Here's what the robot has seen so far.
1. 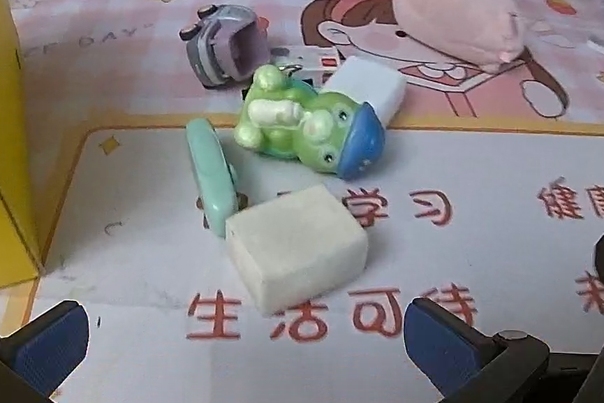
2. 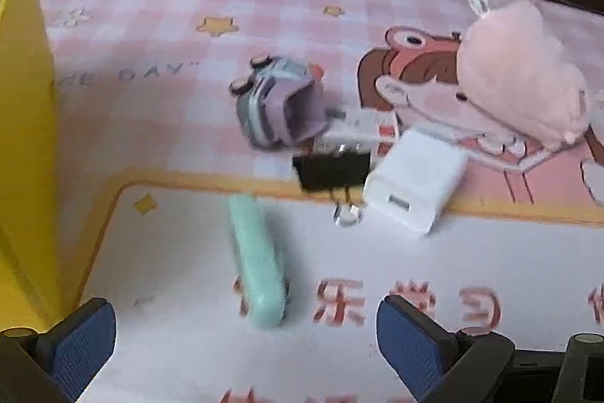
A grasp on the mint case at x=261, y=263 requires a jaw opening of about 2.1 cm.
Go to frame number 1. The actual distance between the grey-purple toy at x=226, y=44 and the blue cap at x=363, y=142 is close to 10.7 cm.
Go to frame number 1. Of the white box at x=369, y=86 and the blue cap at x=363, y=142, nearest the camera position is the blue cap.
